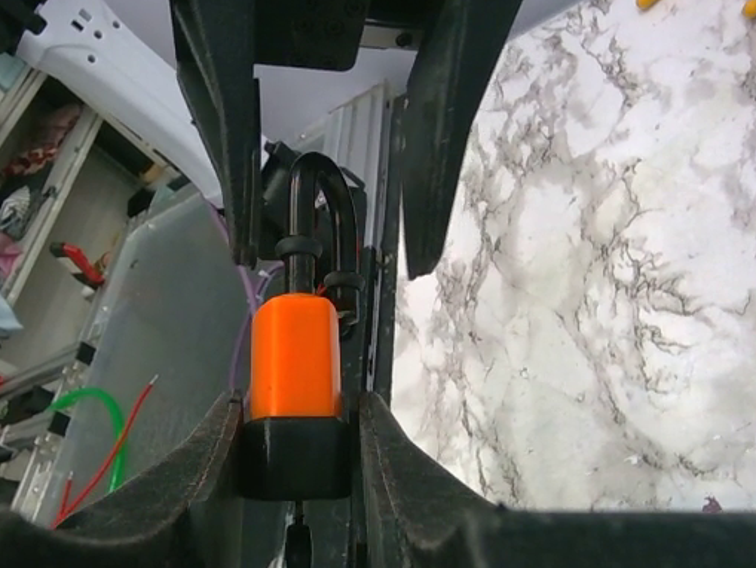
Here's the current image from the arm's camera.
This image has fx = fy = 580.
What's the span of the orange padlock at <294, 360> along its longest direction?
Approx. 0.026 meters
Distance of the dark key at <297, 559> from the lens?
Approx. 0.119 meters
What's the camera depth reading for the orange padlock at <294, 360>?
Approx. 0.117 meters
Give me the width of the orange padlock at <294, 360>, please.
Approx. 0.018 meters
